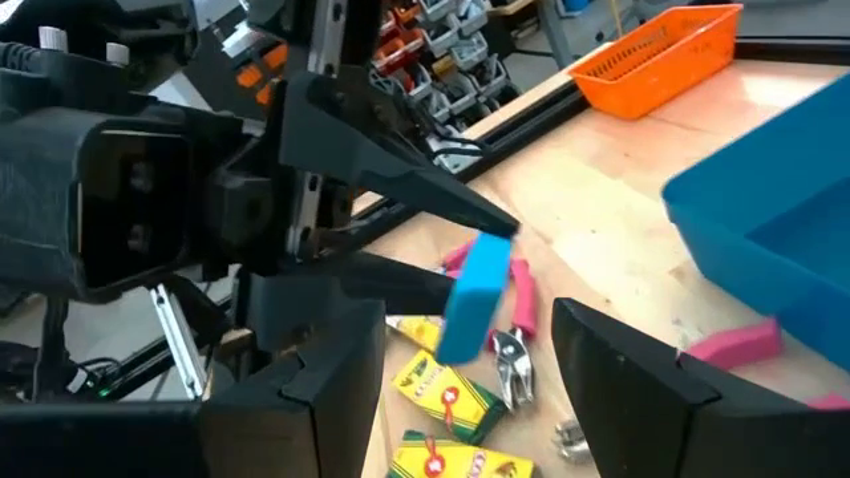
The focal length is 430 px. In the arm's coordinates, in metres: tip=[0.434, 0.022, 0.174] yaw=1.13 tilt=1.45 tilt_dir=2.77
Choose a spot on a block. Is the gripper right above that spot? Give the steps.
Block: pixel (477, 295)
Where the gripper would land: (467, 315)
Error right in the image: about 0.006 m
Error up in the image: about -0.004 m
Image right, in the arm's axes = (cos(yaw), sin(yaw)) = (cos(1.13), sin(1.13)) = (0.427, 0.904)
Image up, in the arm's axes = (-sin(yaw), cos(yaw)) = (-0.904, 0.427)
Move = error right * image right + error up * image up = 0.006 * (0.427, 0.904) + (-0.004) * (-0.904, 0.427) = (0.006, 0.004) m
New position = tip + move = (0.434, 0.022) + (0.006, 0.004) = (0.440, 0.026) m
Length of the move = sqrt(0.006^2 + 0.004^2) = 0.007 m
Lined up (within 0.02 m)? 0.007 < 0.02, so yes
